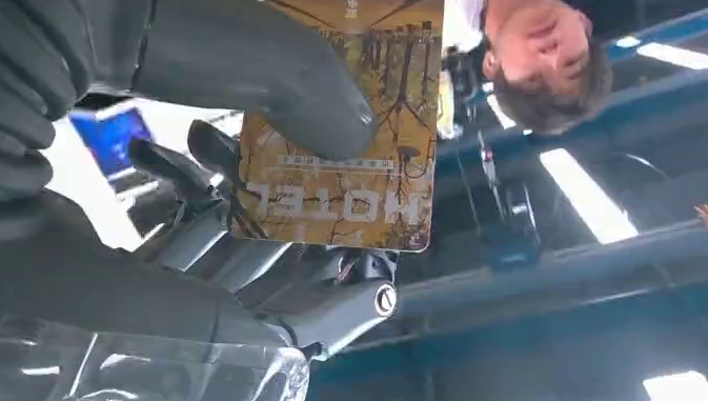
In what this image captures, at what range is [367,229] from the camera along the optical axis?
0.402ft

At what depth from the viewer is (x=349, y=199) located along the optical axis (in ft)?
0.405

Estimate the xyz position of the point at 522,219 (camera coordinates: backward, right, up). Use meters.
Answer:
(-2.082, 0.776, -0.087)

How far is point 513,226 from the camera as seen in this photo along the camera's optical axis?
2103mm

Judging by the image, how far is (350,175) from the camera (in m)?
0.124

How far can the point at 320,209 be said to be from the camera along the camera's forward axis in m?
0.124

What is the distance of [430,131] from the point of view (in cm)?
12.3

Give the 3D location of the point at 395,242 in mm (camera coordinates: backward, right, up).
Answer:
(-122, 11, -11)

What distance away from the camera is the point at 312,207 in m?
0.124

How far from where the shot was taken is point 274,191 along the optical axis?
0.126m

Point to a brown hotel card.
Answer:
[404, 87]
